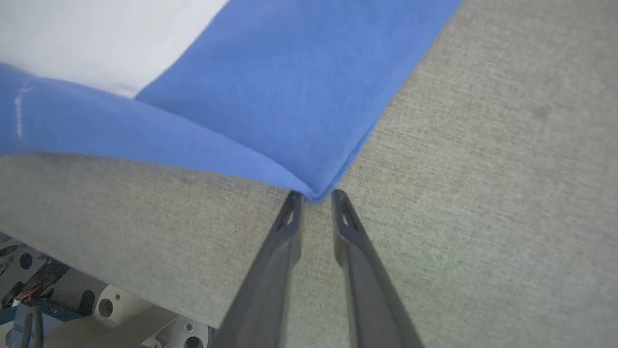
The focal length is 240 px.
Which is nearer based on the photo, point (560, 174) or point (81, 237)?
point (560, 174)

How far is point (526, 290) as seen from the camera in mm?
100

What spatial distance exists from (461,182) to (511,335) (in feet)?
0.236

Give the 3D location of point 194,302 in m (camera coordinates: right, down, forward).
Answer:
(-0.056, 0.063, 0.115)

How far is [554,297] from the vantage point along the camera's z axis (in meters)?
0.099

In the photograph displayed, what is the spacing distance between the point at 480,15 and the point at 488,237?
0.326 feet

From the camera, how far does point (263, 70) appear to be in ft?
0.353

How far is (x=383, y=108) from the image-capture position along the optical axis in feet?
0.345

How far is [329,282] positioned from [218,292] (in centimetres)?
5.4

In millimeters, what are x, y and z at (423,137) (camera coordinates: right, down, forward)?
(50, -16, 104)

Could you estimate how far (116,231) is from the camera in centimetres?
11.8

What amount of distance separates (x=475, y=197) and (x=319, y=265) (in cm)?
7.4

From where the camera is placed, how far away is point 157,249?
11.6cm

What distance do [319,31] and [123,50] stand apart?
98 mm

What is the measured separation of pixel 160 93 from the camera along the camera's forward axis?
0.365ft

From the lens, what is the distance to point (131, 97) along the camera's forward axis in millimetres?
113

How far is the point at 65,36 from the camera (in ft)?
0.390

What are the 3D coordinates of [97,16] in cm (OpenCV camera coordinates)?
(-11.0, -8.2, 11.7)
